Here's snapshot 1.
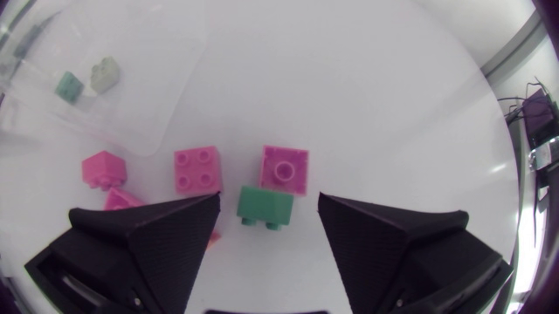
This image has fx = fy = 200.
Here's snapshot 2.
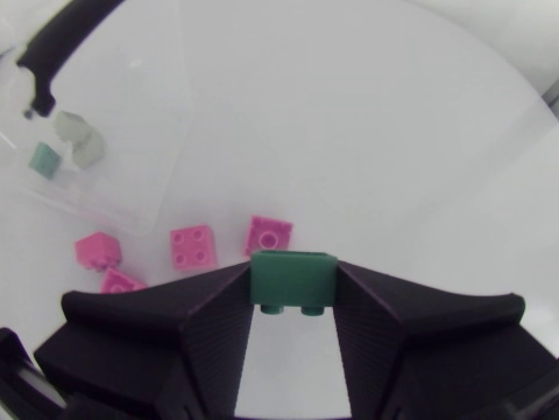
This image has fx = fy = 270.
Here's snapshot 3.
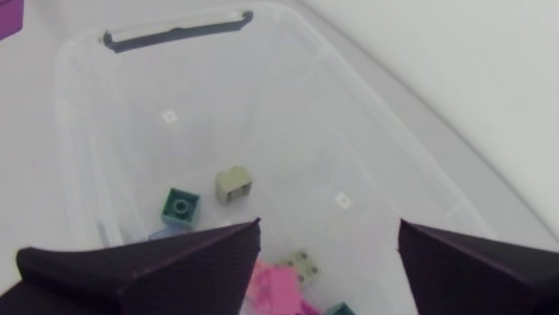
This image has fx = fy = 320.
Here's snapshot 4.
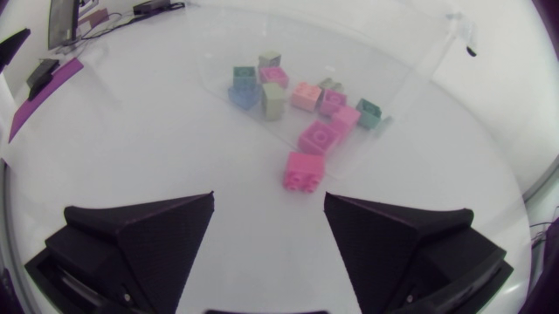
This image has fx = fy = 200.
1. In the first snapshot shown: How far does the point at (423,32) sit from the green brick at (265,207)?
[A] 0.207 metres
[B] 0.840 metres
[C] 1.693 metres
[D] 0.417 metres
[D] 0.417 metres
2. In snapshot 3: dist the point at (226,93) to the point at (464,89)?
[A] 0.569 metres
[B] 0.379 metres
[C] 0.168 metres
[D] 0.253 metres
[B] 0.379 metres
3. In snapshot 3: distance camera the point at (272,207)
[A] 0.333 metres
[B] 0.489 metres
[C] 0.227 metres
[A] 0.333 metres
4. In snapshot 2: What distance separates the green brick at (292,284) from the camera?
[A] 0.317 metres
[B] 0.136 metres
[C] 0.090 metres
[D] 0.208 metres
[C] 0.090 metres
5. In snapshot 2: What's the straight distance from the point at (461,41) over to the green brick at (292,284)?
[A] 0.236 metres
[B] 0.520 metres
[B] 0.520 metres
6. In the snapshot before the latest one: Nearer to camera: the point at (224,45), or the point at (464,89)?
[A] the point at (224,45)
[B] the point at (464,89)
[A] the point at (224,45)
